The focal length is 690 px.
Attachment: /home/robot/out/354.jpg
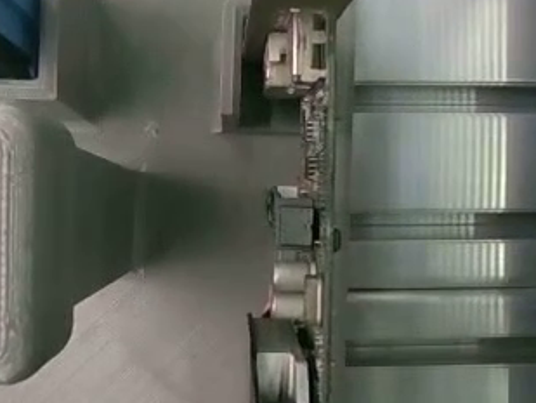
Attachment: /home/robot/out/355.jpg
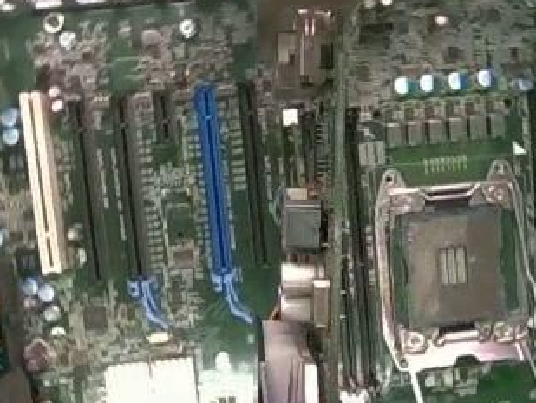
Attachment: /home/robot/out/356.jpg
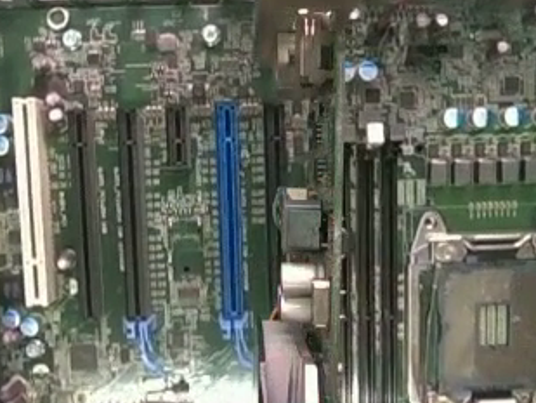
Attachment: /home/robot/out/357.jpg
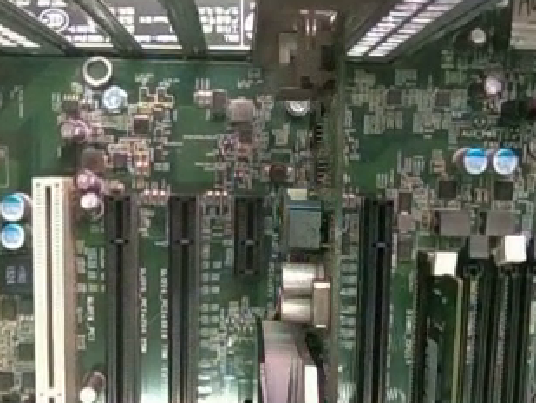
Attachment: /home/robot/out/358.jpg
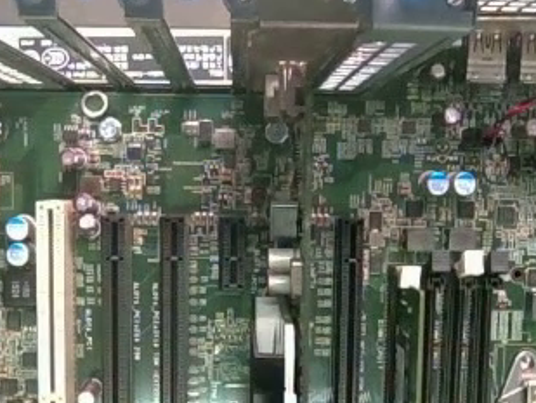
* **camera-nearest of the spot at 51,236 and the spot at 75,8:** the spot at 75,8
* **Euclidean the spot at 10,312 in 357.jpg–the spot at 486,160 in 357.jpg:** 6 in
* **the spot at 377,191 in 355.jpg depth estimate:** 14 in
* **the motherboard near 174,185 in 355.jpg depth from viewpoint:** 13 in
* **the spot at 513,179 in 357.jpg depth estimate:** 9 in
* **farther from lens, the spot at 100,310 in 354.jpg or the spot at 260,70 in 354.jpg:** the spot at 100,310 in 354.jpg
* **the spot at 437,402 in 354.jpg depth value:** 8 in
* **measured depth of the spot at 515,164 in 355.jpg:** 14 in
